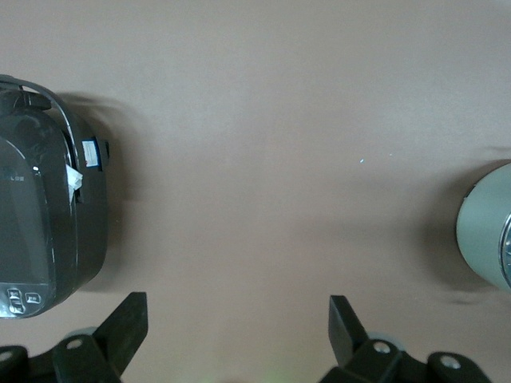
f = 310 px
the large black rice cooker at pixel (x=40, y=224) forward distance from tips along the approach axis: 293mm
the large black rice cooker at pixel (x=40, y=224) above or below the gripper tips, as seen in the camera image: above
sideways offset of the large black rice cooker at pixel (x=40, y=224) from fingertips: left: 315mm
